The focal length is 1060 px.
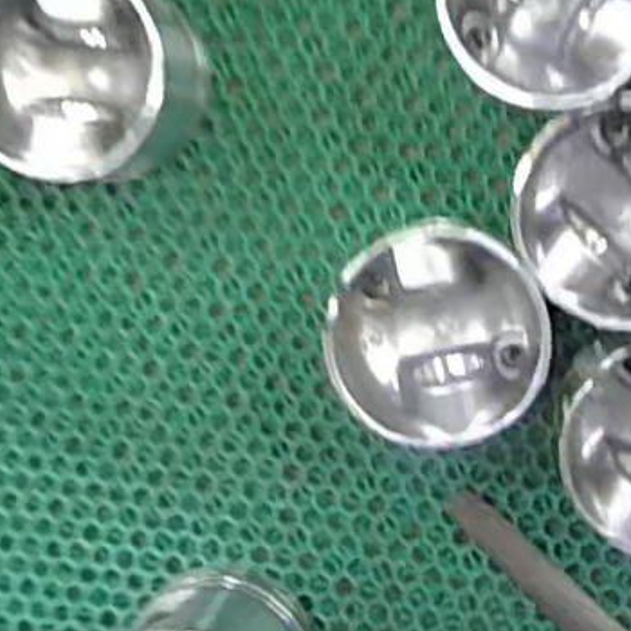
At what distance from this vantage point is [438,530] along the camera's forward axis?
1.619ft

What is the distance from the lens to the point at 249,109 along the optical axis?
0.486 metres

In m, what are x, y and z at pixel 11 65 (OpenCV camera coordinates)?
(-0.129, -0.107, 0.460)

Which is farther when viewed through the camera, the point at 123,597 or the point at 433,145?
the point at 123,597

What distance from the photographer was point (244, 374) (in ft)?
1.650

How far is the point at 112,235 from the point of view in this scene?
505 mm

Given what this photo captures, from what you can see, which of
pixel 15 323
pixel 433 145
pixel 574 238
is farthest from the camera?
pixel 15 323

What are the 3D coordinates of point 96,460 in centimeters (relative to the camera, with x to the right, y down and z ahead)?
(-10.3, 6.8, 51.9)

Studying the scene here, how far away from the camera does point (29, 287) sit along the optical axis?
1.691 feet

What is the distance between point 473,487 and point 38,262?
22.9 cm

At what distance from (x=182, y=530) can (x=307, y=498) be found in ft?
0.201

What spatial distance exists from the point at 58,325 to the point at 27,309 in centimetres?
1.6

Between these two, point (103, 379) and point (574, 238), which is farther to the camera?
point (103, 379)

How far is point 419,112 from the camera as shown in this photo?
1.542ft

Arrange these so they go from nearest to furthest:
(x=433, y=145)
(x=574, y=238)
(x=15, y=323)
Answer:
(x=574, y=238), (x=433, y=145), (x=15, y=323)

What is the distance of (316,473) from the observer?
0.502 meters

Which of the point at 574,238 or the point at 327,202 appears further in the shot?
the point at 327,202

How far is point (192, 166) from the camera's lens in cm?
49.4

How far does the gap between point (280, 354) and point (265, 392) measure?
0.063 ft

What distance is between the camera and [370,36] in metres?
0.469

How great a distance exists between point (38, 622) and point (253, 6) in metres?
0.309

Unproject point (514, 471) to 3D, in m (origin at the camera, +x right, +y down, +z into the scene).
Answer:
(0.092, 0.071, 0.486)

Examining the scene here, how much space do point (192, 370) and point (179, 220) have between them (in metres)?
0.070
